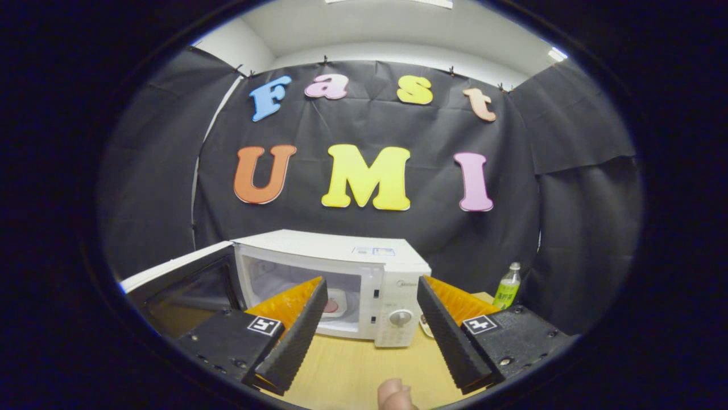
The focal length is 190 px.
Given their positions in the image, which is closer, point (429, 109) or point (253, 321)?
point (253, 321)

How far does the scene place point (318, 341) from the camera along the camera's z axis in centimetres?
31.6

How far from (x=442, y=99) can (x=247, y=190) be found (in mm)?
1080

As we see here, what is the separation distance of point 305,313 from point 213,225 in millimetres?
824

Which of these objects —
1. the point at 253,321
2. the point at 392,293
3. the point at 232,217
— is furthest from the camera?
the point at 232,217

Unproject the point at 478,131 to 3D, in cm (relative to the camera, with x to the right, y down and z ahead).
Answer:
(56.9, -44.2, 71.0)

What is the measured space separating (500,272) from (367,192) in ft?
2.53

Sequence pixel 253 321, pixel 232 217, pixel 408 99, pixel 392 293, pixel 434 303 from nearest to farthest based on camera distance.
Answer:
pixel 253 321, pixel 434 303, pixel 392 293, pixel 232 217, pixel 408 99

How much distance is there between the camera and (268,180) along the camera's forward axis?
0.68 meters

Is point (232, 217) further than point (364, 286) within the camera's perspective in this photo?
Yes

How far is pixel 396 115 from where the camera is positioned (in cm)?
73.2

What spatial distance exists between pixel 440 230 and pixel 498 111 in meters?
0.89

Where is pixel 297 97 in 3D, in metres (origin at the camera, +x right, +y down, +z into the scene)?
(-0.342, -0.638, 0.703)

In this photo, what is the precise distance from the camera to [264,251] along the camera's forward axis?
321 millimetres

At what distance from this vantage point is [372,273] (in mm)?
307

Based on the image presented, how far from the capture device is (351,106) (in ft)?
2.38

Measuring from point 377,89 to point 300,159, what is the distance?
1.867ft

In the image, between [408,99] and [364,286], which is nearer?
[364,286]

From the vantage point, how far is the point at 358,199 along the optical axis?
2.297ft

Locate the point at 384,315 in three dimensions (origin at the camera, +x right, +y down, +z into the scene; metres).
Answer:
(0.035, 0.225, 0.284)

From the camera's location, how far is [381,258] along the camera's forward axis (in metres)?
0.34

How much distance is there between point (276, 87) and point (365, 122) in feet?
1.88

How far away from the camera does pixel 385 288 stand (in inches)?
11.11
